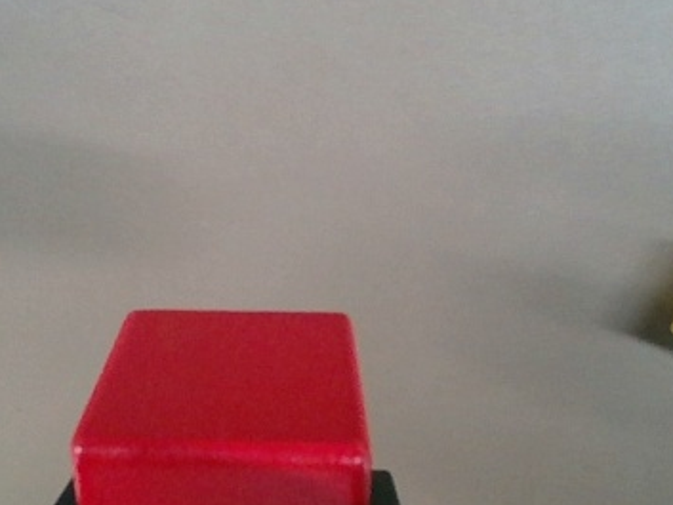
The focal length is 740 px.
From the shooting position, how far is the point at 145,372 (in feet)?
0.439

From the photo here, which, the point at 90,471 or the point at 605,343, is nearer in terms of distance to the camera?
the point at 90,471

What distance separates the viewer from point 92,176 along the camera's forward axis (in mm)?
357

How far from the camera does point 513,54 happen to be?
32.9 cm

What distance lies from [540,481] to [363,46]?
246 mm

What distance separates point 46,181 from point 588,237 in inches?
10.37

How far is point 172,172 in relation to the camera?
35.5cm

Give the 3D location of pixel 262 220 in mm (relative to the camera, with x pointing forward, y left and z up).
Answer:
(361, 37, 16)

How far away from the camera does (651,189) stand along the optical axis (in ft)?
1.137

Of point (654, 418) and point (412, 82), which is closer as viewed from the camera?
point (412, 82)

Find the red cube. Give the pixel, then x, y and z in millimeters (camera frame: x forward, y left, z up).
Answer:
(224,464), at (116, 18, -34)

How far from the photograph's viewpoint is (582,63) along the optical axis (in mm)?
329

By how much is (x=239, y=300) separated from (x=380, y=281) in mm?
72

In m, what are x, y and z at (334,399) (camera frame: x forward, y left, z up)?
(0.129, 0.001, -0.026)

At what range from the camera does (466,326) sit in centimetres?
37.5

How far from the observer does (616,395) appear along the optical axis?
1.256ft

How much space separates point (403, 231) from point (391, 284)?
0.028 metres

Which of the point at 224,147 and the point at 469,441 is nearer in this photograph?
the point at 224,147
